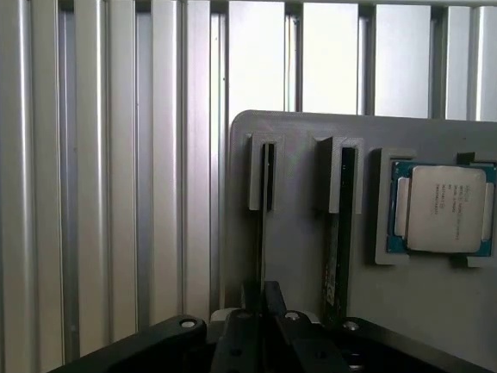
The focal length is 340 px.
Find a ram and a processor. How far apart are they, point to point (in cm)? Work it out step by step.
Ram: at (261, 237), depth: about 16.5 cm
Processor: at (444, 208), depth: about 16.2 cm
Offset in the image plane: about 9.0 cm
Depth offset = 16.5 - 16.2 = 0.3 cm
Distance = sqrt(offset in the image plane^2 + depth offset^2) = sqrt(9.0^2 + 0.3^2) = 9.0 cm
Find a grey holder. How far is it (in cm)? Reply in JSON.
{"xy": [301, 158], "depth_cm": 17.4}
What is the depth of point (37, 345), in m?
0.180
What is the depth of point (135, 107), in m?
0.181
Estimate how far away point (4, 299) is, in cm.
17.9
